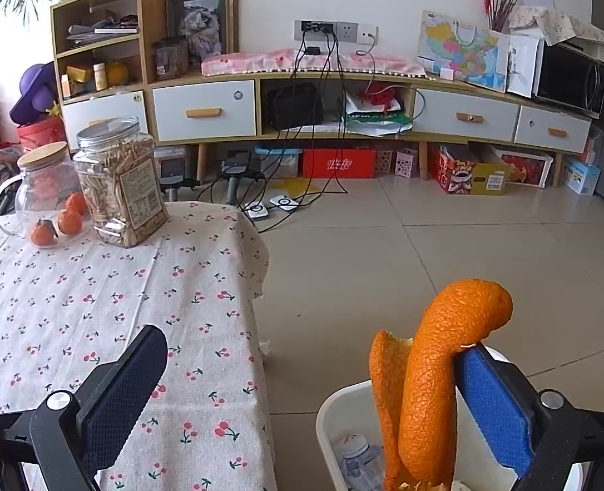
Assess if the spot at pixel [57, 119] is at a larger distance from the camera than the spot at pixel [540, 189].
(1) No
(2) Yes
1
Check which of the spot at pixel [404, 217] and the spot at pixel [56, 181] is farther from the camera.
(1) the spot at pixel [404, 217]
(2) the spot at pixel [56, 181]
1
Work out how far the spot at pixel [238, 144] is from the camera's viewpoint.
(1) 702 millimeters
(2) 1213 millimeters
2
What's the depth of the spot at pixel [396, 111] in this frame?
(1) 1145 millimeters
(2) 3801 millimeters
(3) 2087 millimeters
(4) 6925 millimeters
1
